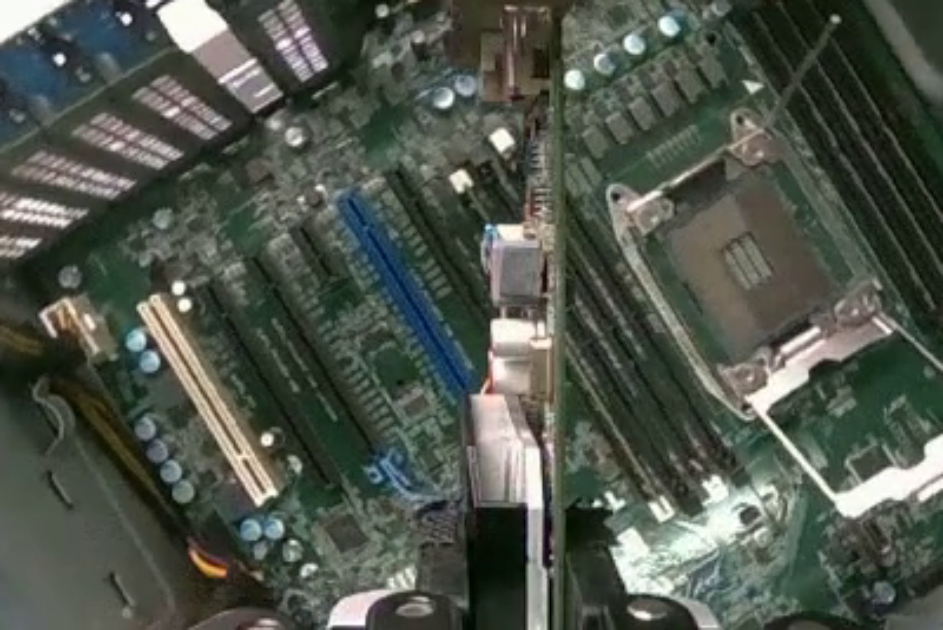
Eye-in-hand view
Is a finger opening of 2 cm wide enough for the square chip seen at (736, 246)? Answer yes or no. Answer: no
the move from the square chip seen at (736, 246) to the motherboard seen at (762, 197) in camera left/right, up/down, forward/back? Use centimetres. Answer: right: 0.9 cm, then up: 1.9 cm, then back: 0.2 cm
